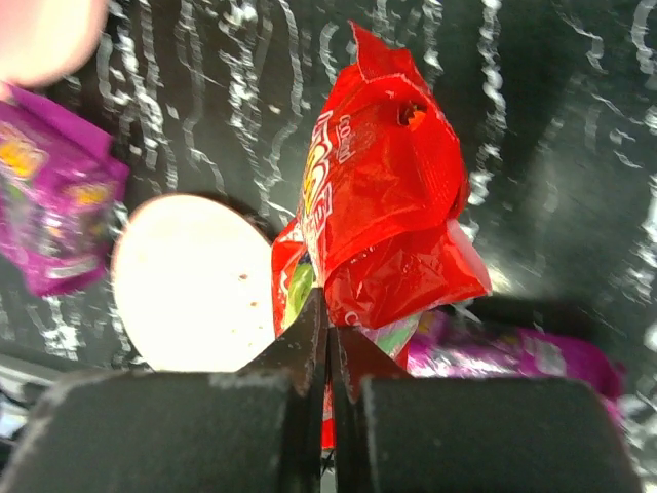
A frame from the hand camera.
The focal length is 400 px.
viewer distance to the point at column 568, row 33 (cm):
23
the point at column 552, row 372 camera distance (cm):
23
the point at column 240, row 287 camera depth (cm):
36
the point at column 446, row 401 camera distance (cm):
3
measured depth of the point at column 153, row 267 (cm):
40
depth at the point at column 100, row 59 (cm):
37
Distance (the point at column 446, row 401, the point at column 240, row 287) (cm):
34
